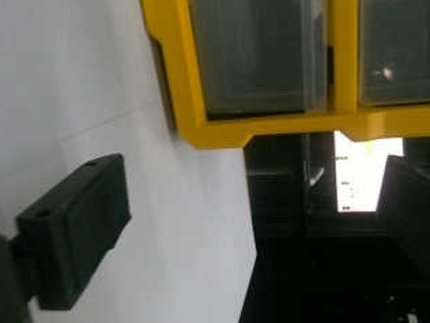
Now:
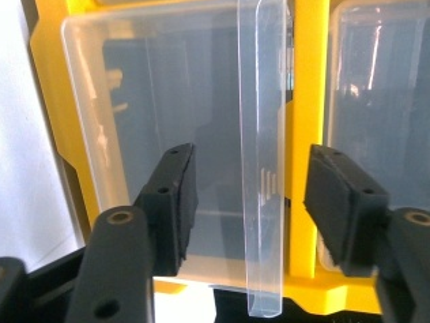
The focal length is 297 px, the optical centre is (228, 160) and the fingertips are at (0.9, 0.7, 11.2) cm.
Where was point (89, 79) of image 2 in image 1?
out of view
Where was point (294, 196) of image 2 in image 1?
[336, 42]
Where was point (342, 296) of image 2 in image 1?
[380, 123]
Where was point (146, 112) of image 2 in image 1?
out of view
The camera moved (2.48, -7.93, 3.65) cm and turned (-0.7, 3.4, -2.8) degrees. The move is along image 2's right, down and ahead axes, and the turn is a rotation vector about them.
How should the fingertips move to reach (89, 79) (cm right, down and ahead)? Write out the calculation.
In image 1: out of view, so can't triangulate
Depth by eye ≈ 12.5 cm
Right of the camera = (x - centre x) × depth / focal length = (89 - 228) × 12.5 / 297 = -5.9 cm
Down from the camera = (y - centre y) × depth / focal length = (79 - 160) × 12.5 / 297 = -3.4 cm
From the fingertips = (right, down, depth) - fingertips = (-5.9, -3.4, 12.5) - (0.9, 0.7, 11.2) = (-6.8, -4.1, 1.3) cm
Would the fingertips close on that exact spot? no
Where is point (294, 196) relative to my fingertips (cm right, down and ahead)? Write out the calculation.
In image 1: (336, 42)
Lens distortion: small
Corrected for the turn = (336, 42) rotated by (0.7, -3.4, 2.8) degrees = (322, 45)
Parallax in y = 45 - 196 = -151 px
Pixels from centre = 45 - 160 = -115 px
Depth = (focal length × move down - pixels from centre × move ahead) / parallax = (297 × (-7.93) - (-115) × 3.65) / (-151) = (-2355.21 - (-419.75)) / (-151) = -1935.46 / (-151) = 12.8 cm
Right of the camera = (x - centre x) × depth / focal length = (294 - 228) × 12.8 / 297 = 2.8 cm
Down from the camera = (y - centre y) × depth / focal length = (196 - 160) × 12.8 / 297 = 1.6 cm
From the fingertips = (right, down, depth) - fingertips = (2.8, 1.6, 12.8) - (0.9, 0.7, 11.2) = (1.9, 0.9, 1.6) cm
Would the fingertips close on that exact spot? maybe
